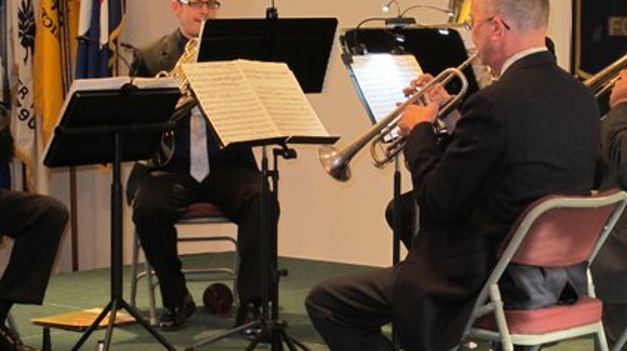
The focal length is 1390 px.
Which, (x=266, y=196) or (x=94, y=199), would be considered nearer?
(x=266, y=196)

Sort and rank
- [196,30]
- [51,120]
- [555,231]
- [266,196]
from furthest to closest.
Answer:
[51,120], [196,30], [266,196], [555,231]

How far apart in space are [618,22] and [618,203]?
3.26 metres

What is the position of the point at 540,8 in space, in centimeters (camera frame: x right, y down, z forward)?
(62, -46, 381)

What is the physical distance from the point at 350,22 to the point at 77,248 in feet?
6.98

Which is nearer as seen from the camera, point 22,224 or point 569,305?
point 569,305

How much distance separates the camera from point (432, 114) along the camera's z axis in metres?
3.90

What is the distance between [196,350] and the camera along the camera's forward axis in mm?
5554

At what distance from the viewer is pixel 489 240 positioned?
368 centimetres

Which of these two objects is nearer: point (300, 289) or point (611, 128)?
point (611, 128)

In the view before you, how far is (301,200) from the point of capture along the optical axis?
328 inches

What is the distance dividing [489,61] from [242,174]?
2431 millimetres

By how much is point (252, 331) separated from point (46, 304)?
1.39m

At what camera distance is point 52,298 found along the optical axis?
22.6ft

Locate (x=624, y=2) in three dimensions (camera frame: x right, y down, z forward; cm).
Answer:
(153, -85, 683)

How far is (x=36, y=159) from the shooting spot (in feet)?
25.7

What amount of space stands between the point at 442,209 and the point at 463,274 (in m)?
0.18

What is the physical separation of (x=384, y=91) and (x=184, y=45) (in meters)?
1.78

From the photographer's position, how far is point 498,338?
3.68m

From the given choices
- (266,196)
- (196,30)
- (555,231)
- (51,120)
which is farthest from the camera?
(51,120)

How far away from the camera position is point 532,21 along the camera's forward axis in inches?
149

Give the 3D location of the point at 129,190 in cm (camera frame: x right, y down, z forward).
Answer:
(-82, 7, 620)

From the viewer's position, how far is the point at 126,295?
6.88m
